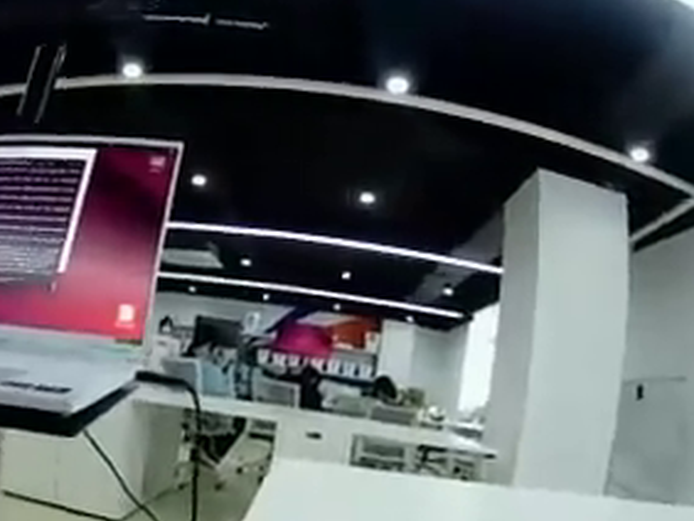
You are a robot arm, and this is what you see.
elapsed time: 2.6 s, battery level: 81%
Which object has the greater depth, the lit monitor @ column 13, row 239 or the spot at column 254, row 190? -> spot at column 254, row 190
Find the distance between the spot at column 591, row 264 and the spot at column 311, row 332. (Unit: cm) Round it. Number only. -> 293
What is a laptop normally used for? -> A laptop is normally used for computing tasks such as writing, programming and browsing the web.
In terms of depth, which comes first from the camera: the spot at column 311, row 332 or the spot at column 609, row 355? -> spot at column 609, row 355
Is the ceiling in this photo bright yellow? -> No, the ceiling is dark.
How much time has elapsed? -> The elapsed time is 2.6 s.
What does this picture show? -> It shows a tilted, blurry view of an office with an open laptop on the left, a pale pillar on the right, and desks and chairs in the background under a dark ceiling with lights.
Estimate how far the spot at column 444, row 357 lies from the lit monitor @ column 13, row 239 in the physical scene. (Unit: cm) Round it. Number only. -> 499
